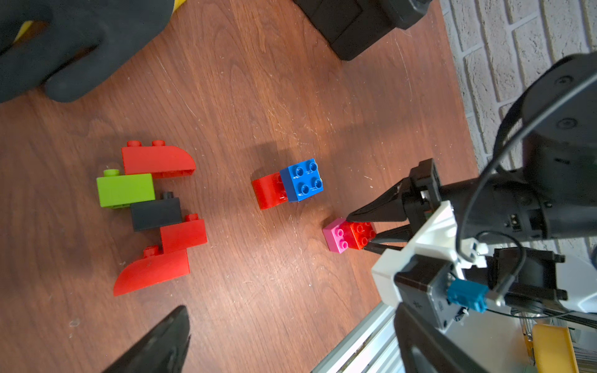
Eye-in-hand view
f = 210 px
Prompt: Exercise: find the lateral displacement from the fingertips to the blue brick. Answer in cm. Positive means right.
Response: 0.7

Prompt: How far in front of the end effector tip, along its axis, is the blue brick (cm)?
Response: 11.7

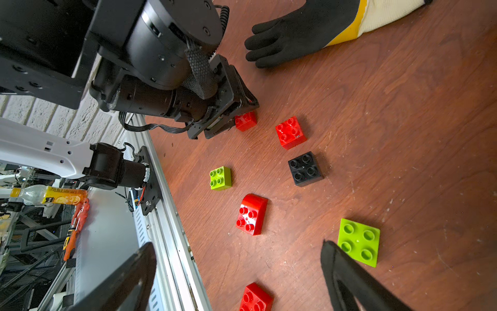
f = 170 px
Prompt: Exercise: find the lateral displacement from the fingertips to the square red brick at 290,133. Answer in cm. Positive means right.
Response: 6.7

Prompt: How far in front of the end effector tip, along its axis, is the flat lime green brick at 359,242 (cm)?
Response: 4.9

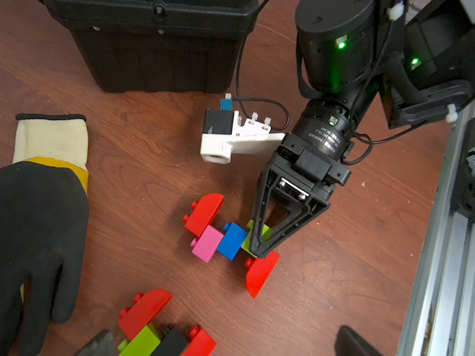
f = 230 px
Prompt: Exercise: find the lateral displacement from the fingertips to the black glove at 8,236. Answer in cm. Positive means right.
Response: -21.4

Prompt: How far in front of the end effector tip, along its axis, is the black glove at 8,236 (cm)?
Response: 12.2

